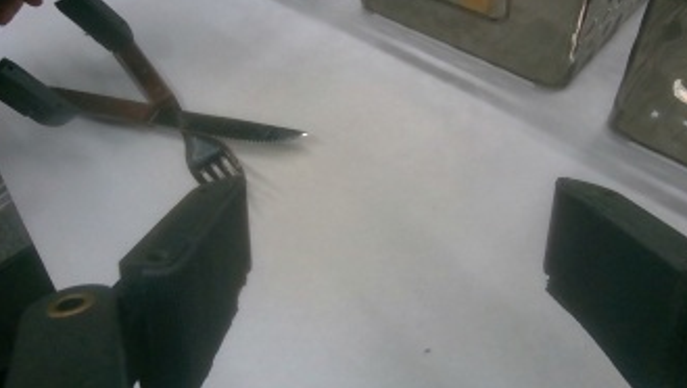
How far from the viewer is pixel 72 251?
240mm

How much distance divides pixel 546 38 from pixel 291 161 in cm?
14.1

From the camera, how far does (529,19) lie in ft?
0.687

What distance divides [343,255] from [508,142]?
0.325 ft

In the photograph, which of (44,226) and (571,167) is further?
(44,226)

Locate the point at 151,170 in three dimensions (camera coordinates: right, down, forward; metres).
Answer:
(-0.109, -0.014, 0.262)

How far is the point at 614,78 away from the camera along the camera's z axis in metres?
0.231

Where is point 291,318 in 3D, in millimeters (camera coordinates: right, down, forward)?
(-22, 52, 195)

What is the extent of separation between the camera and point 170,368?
0.070 m

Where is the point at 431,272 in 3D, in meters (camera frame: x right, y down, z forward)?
(0.038, 0.033, 0.194)

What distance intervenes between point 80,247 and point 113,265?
1.05 inches

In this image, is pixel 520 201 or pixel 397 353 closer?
pixel 397 353

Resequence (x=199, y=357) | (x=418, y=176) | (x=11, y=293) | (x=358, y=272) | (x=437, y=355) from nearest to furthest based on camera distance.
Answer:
(x=199, y=357), (x=437, y=355), (x=358, y=272), (x=418, y=176), (x=11, y=293)

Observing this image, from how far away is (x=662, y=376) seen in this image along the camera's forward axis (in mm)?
70

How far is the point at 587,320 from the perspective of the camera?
0.282ft

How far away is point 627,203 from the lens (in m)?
0.083

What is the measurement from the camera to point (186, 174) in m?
0.254

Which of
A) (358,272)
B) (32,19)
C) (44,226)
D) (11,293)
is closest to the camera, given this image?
(358,272)

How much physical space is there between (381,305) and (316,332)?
0.029 meters

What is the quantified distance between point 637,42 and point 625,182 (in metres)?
0.061

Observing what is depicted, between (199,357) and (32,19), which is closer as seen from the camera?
(199,357)

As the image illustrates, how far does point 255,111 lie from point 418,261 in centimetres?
13.7

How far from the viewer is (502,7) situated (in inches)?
8.52
